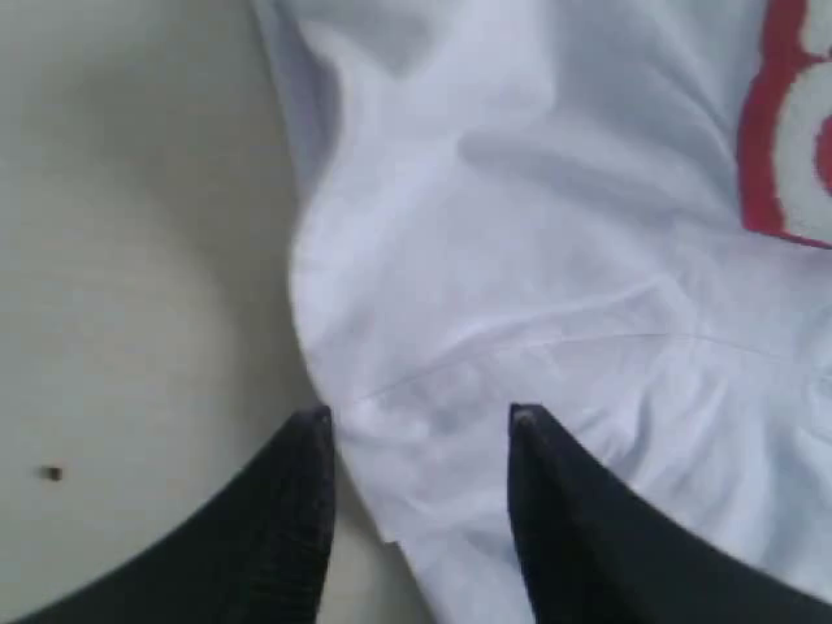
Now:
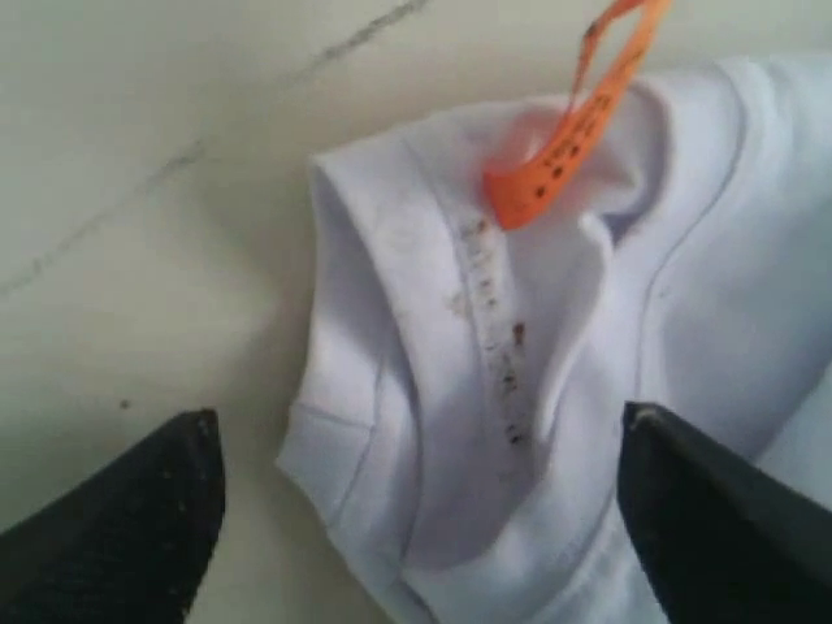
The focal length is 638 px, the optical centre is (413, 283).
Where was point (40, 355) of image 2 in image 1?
out of view
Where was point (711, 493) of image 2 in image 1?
on the gripper
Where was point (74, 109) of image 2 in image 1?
out of view
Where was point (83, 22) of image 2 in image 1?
out of view
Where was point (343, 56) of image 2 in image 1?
out of view
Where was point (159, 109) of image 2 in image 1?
out of view
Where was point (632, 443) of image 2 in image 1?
on the gripper
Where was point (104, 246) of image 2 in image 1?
out of view
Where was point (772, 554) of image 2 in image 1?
on the gripper
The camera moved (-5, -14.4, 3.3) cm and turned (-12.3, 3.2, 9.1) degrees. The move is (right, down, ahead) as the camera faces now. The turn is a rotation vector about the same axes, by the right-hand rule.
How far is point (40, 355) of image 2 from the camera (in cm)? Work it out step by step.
In image 1: out of view, so can't triangulate
Estimated depth ≈ 12.4 cm
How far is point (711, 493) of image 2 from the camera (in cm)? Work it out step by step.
In image 1: it moves with the camera, so can't triangulate
Estimated depth ≈ 8.7 cm
